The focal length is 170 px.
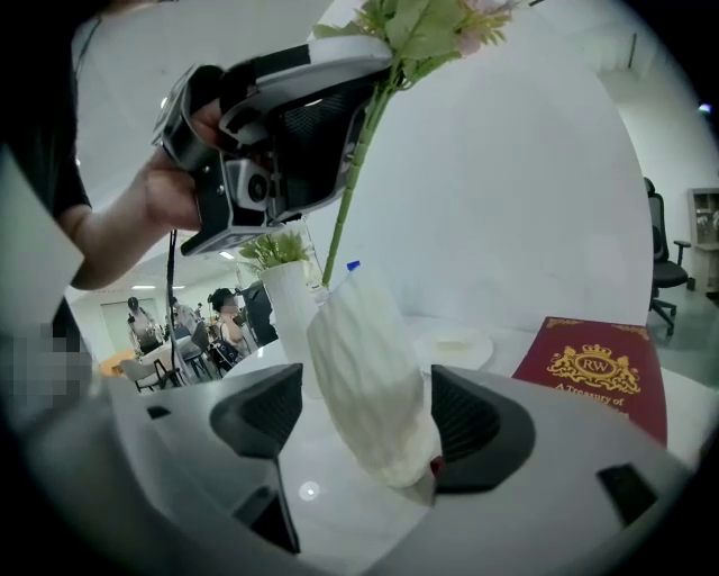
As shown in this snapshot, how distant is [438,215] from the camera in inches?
13.85

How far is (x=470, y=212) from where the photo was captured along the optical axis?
0.289 metres

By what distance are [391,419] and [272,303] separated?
254mm

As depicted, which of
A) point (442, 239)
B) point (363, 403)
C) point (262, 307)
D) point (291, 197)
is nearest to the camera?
point (363, 403)

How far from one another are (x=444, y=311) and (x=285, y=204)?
428 millimetres

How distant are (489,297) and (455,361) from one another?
0.159 meters

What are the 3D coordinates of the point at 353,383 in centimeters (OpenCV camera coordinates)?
(-0.4, 5.0, 7.7)

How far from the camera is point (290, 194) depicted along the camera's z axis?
4.81 inches

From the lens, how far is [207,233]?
91 millimetres

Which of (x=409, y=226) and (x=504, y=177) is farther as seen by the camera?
(x=409, y=226)

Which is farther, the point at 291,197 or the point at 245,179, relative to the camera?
the point at 291,197

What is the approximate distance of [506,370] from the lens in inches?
7.50

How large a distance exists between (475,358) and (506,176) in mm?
314

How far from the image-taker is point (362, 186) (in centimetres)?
54.0

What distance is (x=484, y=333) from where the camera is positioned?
11.25 inches

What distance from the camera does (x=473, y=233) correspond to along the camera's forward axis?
298 mm

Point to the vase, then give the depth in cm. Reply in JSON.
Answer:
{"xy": [365, 371], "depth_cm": 7.6}

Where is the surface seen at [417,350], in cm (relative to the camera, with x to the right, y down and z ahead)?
(11.1, 13.8, 31.9)
